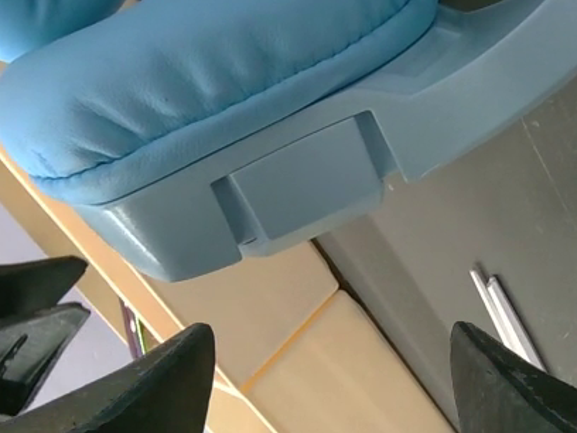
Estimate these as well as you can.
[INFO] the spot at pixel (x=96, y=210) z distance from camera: 9.5 cm
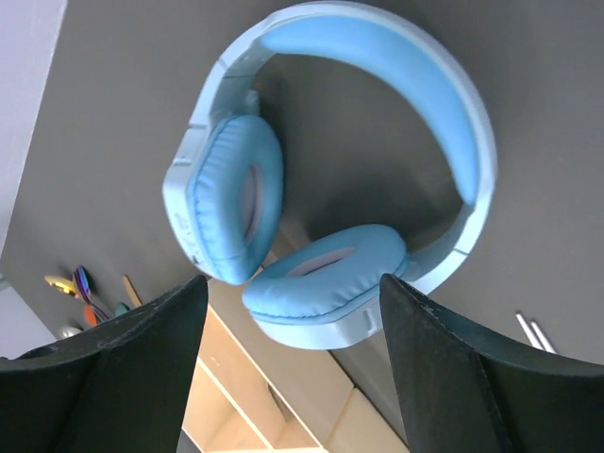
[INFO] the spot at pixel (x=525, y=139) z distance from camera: 19.6 cm
